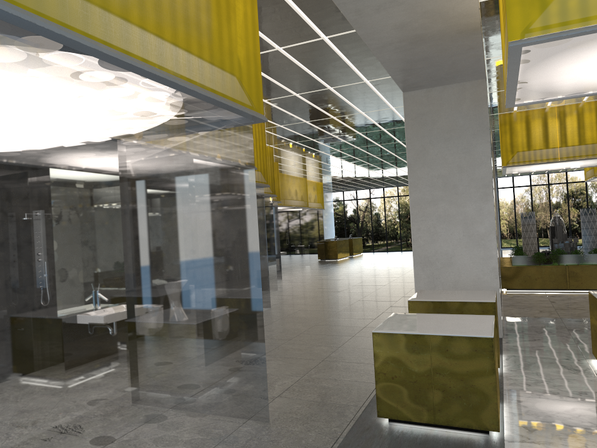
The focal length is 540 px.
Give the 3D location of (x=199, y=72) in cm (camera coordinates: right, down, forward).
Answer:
(-99, -155, 542)

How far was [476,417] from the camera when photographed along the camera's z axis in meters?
6.62

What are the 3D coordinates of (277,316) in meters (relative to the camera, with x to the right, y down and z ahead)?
(-0.63, 2.64, 15.65)

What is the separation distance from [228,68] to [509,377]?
6.48 m

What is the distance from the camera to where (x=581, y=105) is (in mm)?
19106

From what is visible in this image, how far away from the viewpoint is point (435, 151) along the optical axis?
41.5ft

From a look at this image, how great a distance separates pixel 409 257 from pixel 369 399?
114 ft

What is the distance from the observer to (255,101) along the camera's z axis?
682 centimetres

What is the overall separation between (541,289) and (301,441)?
15.8 m

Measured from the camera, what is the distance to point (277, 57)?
11.0 meters

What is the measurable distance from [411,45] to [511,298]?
11136mm

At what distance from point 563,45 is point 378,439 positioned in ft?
15.1

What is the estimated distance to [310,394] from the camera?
8.20 meters

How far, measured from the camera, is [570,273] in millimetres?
19529

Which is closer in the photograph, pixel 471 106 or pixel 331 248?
pixel 471 106

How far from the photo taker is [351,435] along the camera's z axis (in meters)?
6.60

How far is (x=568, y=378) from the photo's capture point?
9189mm

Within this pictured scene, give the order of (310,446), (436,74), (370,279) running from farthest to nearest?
(370,279) > (436,74) > (310,446)

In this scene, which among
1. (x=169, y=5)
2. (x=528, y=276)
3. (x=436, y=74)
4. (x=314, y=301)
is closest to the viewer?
(x=169, y=5)

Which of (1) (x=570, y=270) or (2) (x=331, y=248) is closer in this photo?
(1) (x=570, y=270)

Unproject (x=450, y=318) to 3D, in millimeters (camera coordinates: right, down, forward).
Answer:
(1950, 1261, 7818)

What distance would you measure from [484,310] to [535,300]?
9.23 m

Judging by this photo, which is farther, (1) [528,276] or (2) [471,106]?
(1) [528,276]
